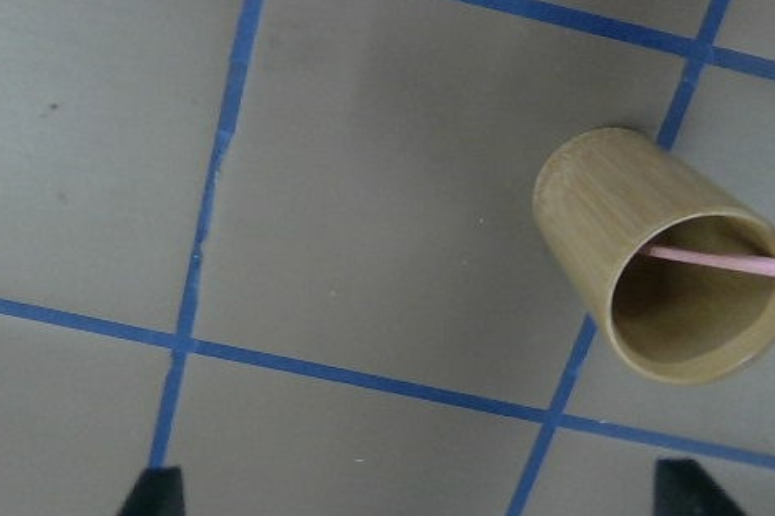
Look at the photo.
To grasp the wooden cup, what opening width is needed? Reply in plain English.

About 3 inches across.

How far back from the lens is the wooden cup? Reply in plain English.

Close to 14 inches.

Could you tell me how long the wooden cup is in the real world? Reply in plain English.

6 inches or so.

